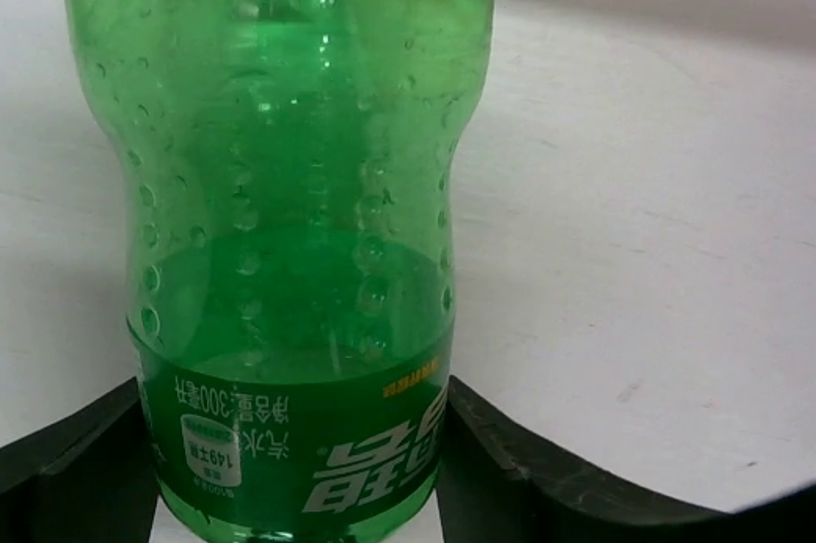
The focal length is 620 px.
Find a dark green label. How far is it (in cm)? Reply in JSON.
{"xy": [292, 459], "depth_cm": 10.0}
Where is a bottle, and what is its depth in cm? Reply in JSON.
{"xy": [281, 83], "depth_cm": 8.6}
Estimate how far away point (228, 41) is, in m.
0.085
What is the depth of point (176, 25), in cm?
8.7
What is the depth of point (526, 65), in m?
0.132
